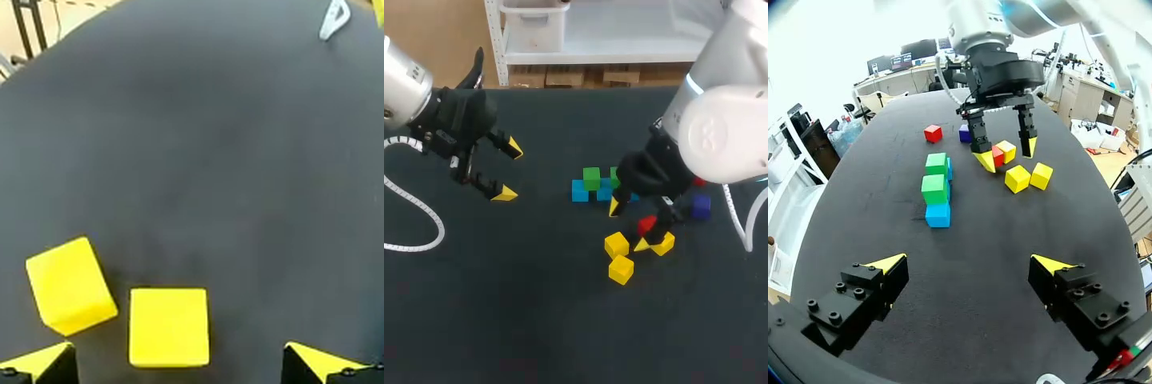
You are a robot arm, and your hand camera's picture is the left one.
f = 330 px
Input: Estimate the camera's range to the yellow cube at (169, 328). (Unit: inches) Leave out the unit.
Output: 4.6
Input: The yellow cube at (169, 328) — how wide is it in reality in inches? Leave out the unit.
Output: 1.2
